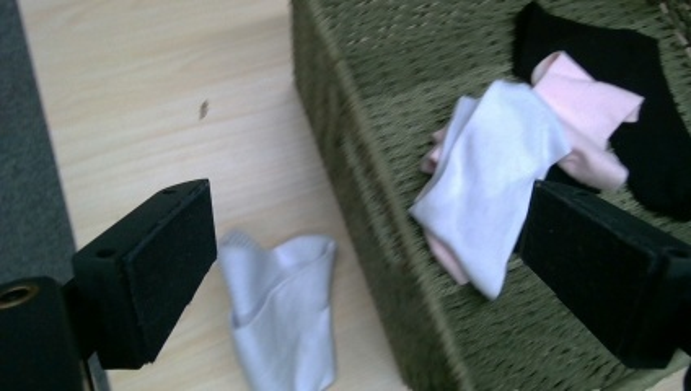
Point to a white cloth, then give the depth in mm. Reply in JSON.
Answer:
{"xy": [496, 173], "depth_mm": 258}

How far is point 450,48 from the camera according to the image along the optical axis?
1.040 feet

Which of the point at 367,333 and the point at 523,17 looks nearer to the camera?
the point at 367,333

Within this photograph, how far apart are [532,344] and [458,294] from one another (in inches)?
2.65

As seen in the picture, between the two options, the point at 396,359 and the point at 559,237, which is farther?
the point at 396,359

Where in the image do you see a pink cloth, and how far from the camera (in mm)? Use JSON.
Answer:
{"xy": [592, 109], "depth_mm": 298}

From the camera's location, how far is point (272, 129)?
11.22 inches

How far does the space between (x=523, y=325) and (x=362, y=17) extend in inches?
10.21

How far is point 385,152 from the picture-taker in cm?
28.9

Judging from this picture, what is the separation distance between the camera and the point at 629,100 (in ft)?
0.99

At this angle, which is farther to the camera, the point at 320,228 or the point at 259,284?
the point at 320,228

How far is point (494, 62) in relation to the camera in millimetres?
319

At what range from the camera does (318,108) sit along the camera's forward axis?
0.775ft

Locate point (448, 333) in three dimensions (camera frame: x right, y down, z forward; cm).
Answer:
(4.4, 5.9, 15.0)

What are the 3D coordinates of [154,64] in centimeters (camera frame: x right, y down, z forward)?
(-15.6, -10.7, 28.5)

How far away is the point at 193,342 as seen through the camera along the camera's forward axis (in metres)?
0.24

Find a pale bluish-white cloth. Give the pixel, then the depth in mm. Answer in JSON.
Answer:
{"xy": [281, 311], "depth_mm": 255}

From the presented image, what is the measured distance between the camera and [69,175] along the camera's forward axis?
0.26 meters

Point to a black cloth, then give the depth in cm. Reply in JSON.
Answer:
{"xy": [652, 147], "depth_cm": 31.4}

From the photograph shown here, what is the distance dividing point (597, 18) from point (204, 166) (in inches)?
15.55

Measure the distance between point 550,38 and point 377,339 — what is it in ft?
0.99
